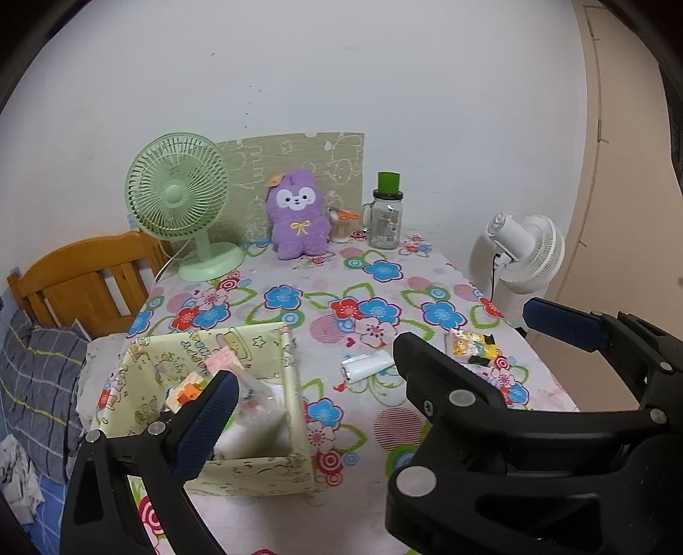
Input: Tell me the distance between the point at (417, 132) and the point at (344, 129).
1. 12 cm
2. 7 cm
3. 21 cm
Output: 3. 21 cm
Input: What's the 3D distance the point at (488, 216) to the point at (370, 290)?
1. 14 cm
2. 63 cm
3. 6 cm
4. 29 cm
Output: 2. 63 cm
Input: What distance is the point at (339, 490) from the camera at?
1. 21 cm
2. 12 cm
Output: 1. 21 cm
Input: is the point at (488, 216) closer than 60 cm to the camera
1. No
2. Yes
Output: 1. No
Input: The point at (478, 331) or the point at (370, 290), which one's closer?
1. the point at (478, 331)
2. the point at (370, 290)
Output: 1. the point at (478, 331)
Input: Which one is farther, camera-wise: the point at (344, 129) or the point at (542, 203)?
1. the point at (344, 129)
2. the point at (542, 203)
Output: 2. the point at (542, 203)
Input: The point at (417, 132): more than 110 cm from the lens or not?
1. Yes
2. No
Output: 2. No
